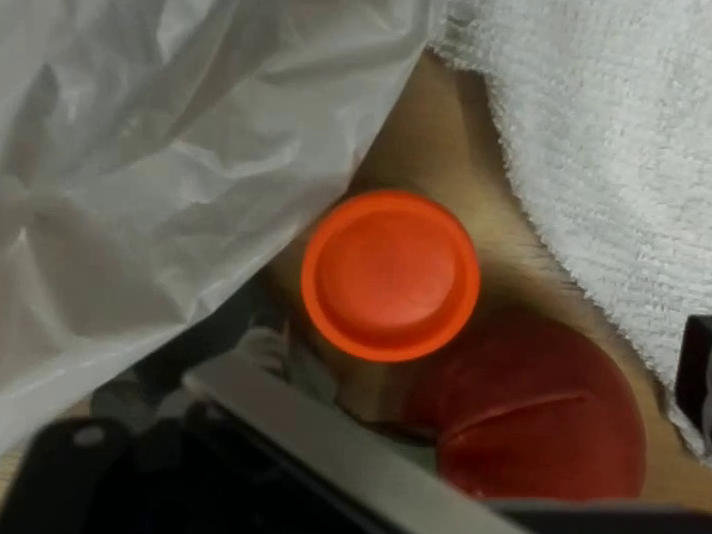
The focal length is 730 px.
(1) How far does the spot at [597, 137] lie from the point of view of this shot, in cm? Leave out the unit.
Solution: 24.7
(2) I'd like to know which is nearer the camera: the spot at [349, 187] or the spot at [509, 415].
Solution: spot at [509, 415]
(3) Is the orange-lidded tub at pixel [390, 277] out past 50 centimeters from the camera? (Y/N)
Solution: N
